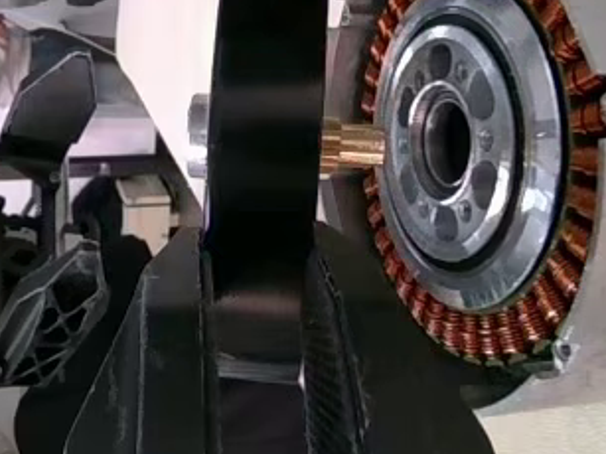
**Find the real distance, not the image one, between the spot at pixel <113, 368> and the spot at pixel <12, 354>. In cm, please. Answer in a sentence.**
The vector from the spot at pixel <113, 368> to the spot at pixel <12, 354> has a length of 18.7cm.

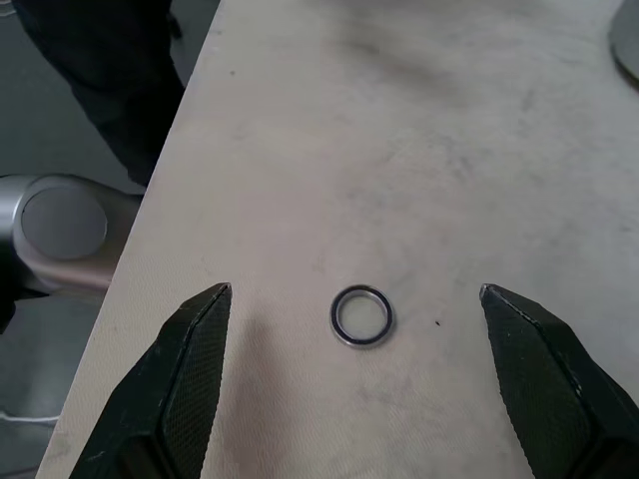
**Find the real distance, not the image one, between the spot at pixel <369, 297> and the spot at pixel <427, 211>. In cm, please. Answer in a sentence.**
The vector from the spot at pixel <369, 297> to the spot at pixel <427, 211> has a length of 4.1cm.

